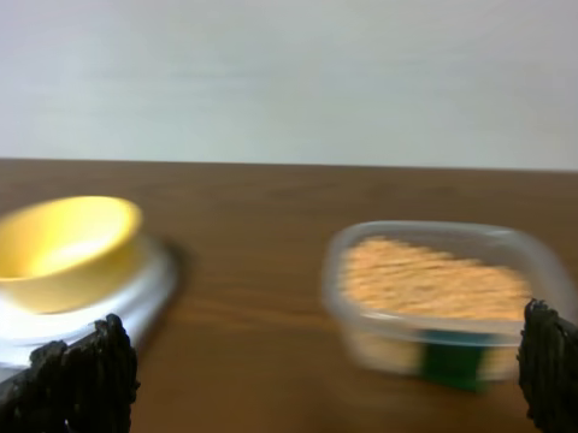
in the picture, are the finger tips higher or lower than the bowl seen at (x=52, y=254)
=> lower
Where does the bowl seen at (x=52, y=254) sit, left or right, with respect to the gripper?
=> left
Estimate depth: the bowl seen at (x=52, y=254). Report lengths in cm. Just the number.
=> 35.5
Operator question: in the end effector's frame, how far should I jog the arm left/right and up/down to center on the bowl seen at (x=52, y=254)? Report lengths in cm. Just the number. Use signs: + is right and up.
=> -24.5, -11.0
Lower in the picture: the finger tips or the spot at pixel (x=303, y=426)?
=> the spot at pixel (x=303, y=426)
